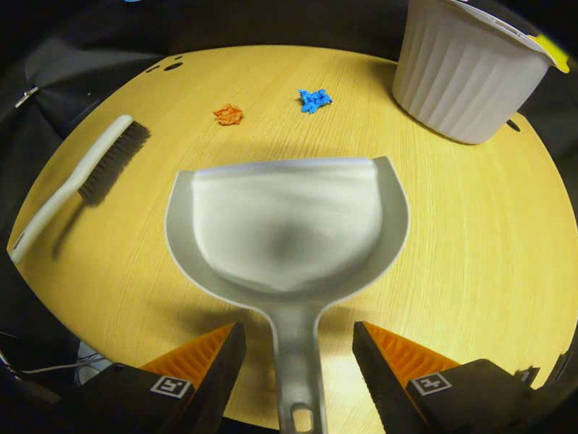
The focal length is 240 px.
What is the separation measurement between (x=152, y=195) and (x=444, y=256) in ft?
1.091

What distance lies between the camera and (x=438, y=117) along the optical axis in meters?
0.235

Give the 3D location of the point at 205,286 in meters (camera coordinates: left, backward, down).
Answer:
(0.060, -0.152, 0.055)

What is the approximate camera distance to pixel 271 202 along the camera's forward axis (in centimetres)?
21.7

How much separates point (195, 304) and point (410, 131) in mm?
347

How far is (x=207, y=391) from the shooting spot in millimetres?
68

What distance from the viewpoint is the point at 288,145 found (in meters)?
0.262

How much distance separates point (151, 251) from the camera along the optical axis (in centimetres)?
21.3

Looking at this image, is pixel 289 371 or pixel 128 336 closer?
pixel 289 371

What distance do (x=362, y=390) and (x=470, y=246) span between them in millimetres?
200

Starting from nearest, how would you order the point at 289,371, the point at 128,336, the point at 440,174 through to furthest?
1. the point at 289,371
2. the point at 128,336
3. the point at 440,174

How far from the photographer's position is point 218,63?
15.33 inches

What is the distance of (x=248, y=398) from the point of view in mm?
145

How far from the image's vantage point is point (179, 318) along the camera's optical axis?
18.2 cm

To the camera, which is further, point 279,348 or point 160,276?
point 160,276

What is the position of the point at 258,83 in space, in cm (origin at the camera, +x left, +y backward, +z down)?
(5.4, -33.0, -25.7)

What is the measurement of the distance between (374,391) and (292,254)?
140 mm
